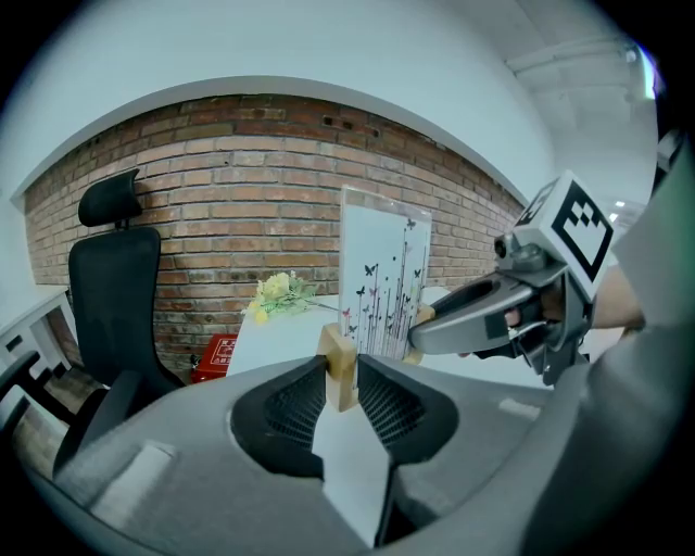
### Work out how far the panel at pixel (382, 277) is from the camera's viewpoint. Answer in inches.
~5 in.

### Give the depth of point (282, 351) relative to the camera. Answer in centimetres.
~29 cm.

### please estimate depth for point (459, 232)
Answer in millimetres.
~815 mm.

